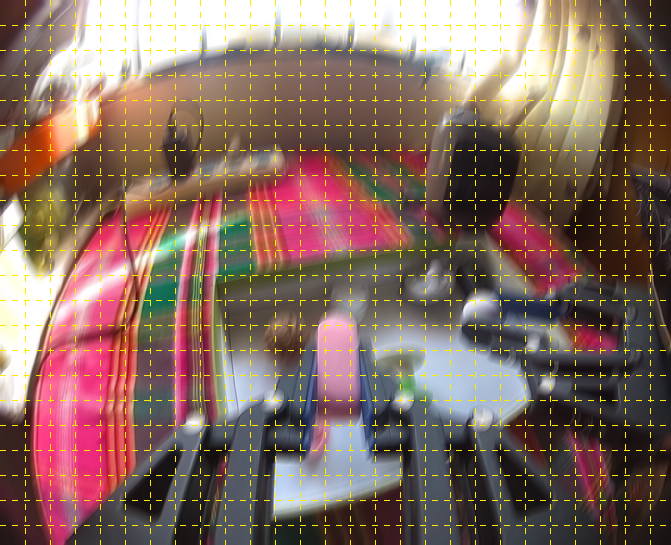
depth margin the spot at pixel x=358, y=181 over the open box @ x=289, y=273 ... 0.176 meters
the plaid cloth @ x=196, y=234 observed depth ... 0.249 meters
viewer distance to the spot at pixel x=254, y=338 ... 0.170 meters
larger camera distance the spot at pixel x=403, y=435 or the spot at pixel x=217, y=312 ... the spot at pixel x=217, y=312
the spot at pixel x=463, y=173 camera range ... 0.238 meters
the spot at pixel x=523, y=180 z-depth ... 0.554 meters
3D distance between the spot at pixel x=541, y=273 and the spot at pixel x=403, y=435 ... 0.301 meters
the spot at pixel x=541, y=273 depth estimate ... 0.246 meters
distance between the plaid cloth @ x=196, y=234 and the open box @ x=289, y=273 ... 0.147 meters
